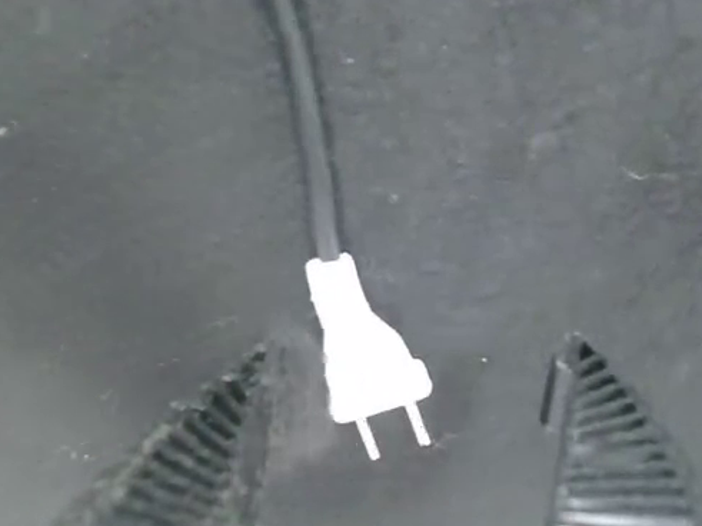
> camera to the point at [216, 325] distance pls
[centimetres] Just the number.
14.7
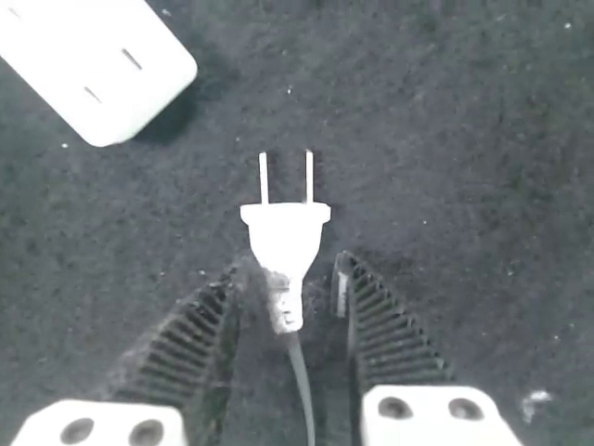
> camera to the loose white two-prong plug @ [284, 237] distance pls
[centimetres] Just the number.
11.0
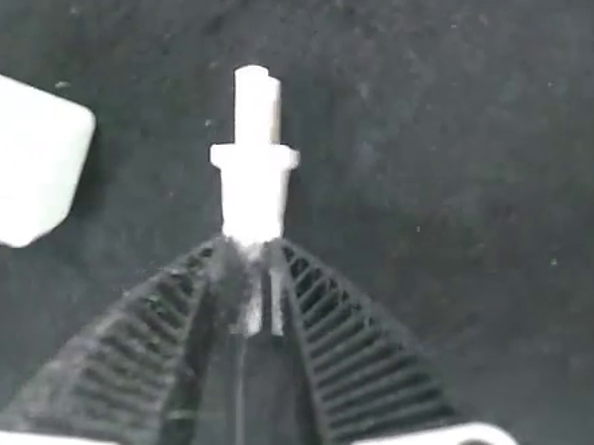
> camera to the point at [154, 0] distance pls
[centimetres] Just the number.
13.3
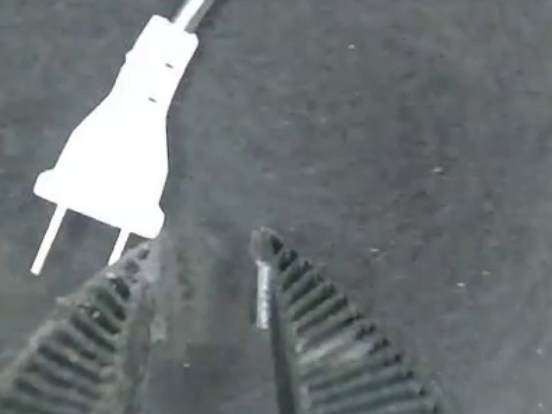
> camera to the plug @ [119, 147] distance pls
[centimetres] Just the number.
12.0
